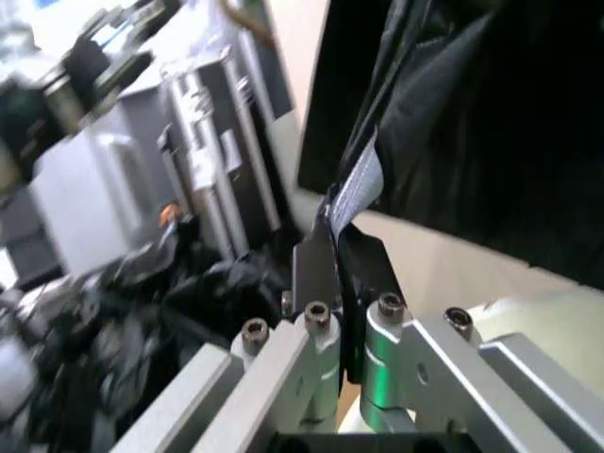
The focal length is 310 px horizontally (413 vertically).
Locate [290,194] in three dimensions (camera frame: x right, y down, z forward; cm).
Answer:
(-3.3, -10.2, 125.1)

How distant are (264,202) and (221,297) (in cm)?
43.5

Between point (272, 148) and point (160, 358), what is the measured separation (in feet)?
2.366

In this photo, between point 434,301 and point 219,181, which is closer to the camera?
point 434,301

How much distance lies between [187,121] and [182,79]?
11.5 cm

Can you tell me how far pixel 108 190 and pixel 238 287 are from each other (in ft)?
3.716

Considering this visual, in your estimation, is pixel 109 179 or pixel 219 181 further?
pixel 109 179

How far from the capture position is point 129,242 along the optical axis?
165.5 centimetres

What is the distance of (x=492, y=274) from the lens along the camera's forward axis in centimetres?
48.5

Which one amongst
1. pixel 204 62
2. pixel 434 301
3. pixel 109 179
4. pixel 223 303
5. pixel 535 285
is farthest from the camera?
pixel 109 179

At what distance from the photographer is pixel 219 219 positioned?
1.182m

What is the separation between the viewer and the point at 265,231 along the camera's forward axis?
1255 millimetres

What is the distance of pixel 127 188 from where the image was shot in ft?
5.526

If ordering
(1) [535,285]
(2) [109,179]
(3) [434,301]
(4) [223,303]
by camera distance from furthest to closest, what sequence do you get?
1. (2) [109,179]
2. (4) [223,303]
3. (3) [434,301]
4. (1) [535,285]

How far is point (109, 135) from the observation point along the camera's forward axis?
5.432 feet

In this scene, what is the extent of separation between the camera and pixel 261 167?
4.112 feet

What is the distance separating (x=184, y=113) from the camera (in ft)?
3.701

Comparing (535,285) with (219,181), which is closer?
(535,285)

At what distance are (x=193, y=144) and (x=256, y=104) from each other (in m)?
0.461

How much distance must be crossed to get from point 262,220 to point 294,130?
1.003 feet

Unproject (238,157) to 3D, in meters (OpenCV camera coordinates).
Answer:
(-0.235, -0.210, 1.208)

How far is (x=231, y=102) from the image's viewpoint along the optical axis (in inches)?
47.37

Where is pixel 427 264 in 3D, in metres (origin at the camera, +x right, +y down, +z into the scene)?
(0.244, 0.051, 0.582)
